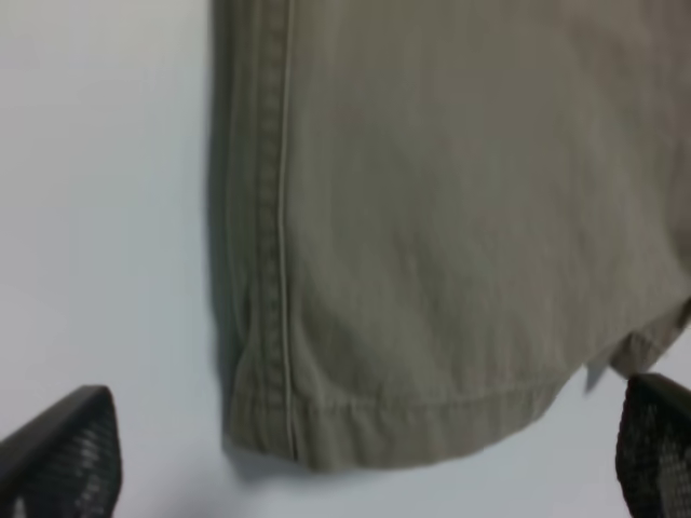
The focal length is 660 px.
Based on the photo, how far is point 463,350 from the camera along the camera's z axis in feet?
0.742

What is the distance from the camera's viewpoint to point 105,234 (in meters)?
0.196

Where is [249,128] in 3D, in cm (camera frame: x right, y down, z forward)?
(-3.0, -4.0, 19.9)

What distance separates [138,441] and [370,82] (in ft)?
0.454

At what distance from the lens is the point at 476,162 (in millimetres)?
237

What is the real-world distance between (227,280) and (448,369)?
80 millimetres

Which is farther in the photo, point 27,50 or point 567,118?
point 567,118

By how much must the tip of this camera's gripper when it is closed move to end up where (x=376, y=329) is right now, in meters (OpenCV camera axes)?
(0.007, -0.007, 0.090)

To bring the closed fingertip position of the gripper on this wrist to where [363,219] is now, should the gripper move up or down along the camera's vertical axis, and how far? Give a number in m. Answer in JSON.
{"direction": "up", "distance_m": 0.043}

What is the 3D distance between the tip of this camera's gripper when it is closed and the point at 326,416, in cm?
9.0

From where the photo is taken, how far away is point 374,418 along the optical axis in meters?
0.212

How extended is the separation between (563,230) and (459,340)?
0.070 meters

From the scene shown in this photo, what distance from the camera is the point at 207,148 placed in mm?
206

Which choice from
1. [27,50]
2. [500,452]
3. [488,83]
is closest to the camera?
[27,50]

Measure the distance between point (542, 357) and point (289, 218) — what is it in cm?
11.2

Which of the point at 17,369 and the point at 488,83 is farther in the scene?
the point at 488,83

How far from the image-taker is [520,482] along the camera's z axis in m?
0.313

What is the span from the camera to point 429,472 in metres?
0.281

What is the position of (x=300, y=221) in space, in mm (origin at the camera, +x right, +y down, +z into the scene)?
(-14, -12, 200)

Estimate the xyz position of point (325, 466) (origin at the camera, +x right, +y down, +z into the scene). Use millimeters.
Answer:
(-7, 66, 209)

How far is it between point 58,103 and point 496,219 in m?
0.148

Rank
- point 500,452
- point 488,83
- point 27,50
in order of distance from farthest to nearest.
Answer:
point 500,452
point 488,83
point 27,50

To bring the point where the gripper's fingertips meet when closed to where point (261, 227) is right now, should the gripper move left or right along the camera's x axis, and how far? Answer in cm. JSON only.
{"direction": "left", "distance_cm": 2.9}

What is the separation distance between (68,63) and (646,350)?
265 mm

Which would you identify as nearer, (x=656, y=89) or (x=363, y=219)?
(x=363, y=219)

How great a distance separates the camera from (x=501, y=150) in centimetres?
24.4

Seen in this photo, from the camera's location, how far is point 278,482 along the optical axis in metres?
0.244
